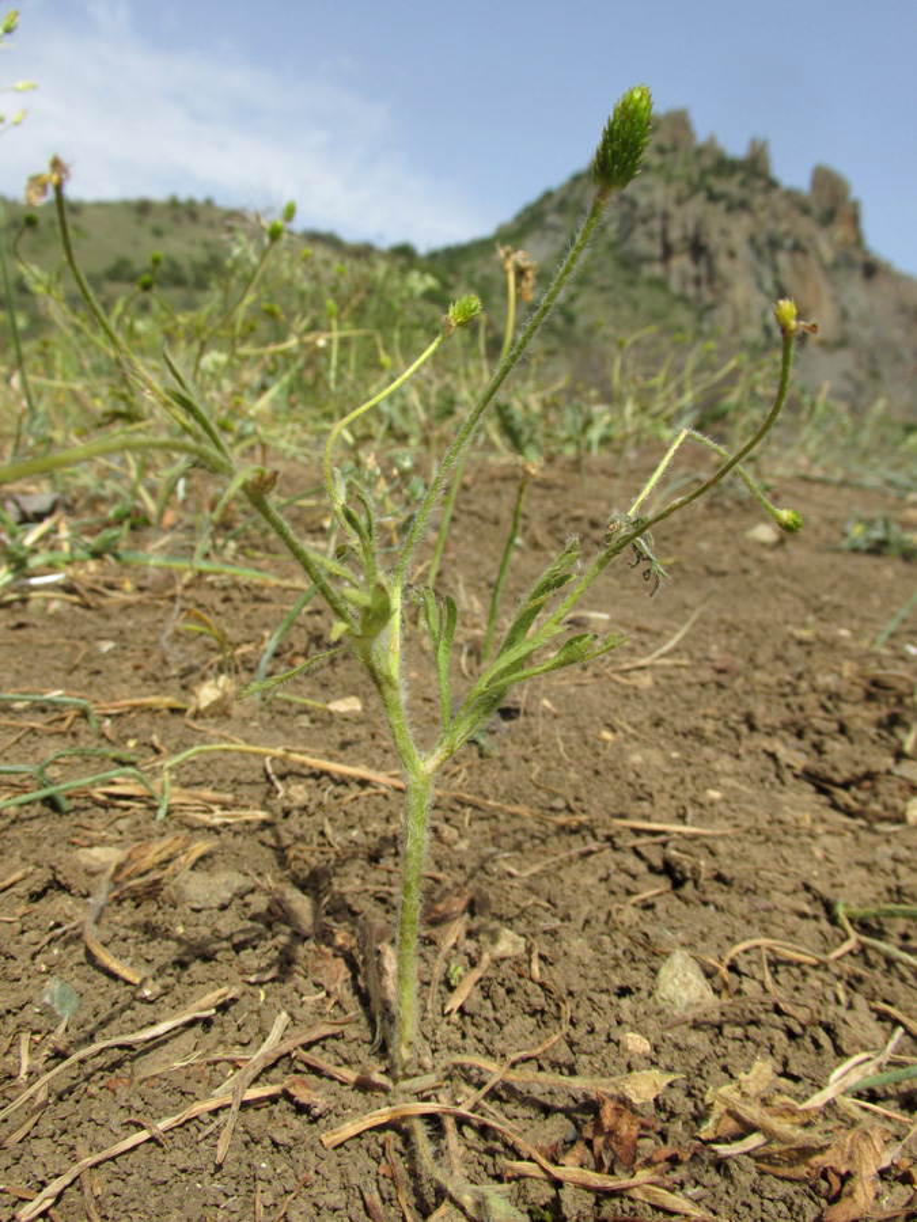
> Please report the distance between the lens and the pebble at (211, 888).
14.1 centimeters or so.
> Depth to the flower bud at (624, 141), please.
Somewhere near 9.6 centimeters.
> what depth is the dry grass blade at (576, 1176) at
It's roughly 11.4 centimeters from the lens.
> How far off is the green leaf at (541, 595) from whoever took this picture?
11.1 centimeters.
